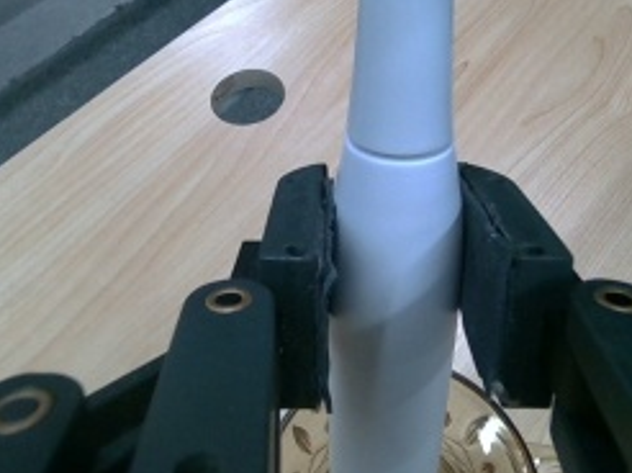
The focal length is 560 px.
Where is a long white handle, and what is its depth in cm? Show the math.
Pixel: (396, 186)
Opposite edges: (337, 178), (458, 181)
Apparent span = √((458 - 337)² + (181 - 178)²) = 121 px
Actual span ≈ 1.9 cm
Distance from the camera = focal length · actual span / apparent span = 560 · 1.9 / 121 = 8.8 cm
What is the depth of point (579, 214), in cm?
30.5
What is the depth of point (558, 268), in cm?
7.5
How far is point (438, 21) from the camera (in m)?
0.08
